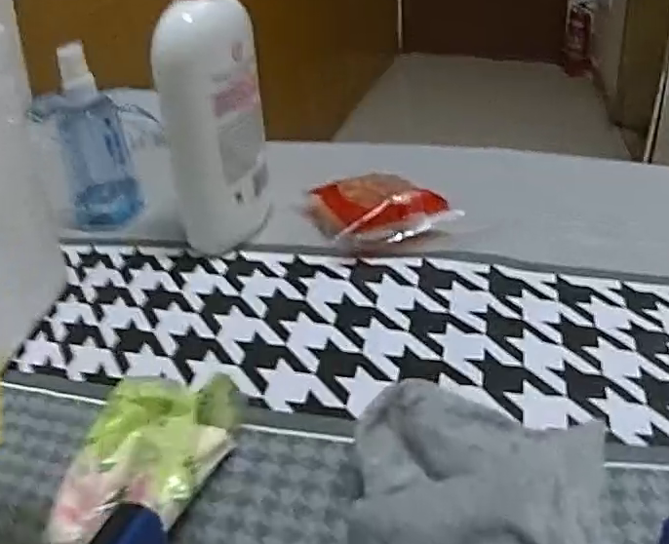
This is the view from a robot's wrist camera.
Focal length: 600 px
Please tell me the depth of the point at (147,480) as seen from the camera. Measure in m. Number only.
0.186

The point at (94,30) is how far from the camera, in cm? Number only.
139.3

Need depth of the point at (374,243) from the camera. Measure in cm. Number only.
34.2

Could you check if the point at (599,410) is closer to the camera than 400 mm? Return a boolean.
true

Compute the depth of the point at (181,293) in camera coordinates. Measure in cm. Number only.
32.0

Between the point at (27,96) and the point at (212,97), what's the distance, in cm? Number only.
155.7

